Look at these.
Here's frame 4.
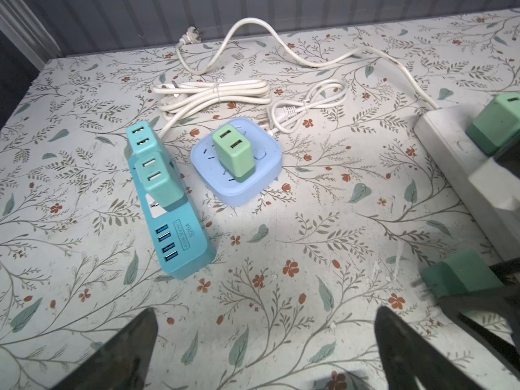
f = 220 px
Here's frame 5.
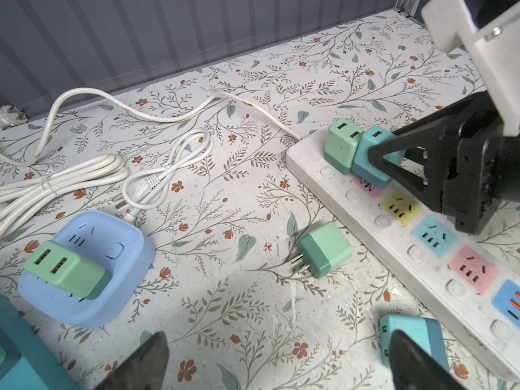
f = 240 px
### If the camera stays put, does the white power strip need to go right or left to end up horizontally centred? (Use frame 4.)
Left

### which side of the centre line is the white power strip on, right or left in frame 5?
Right

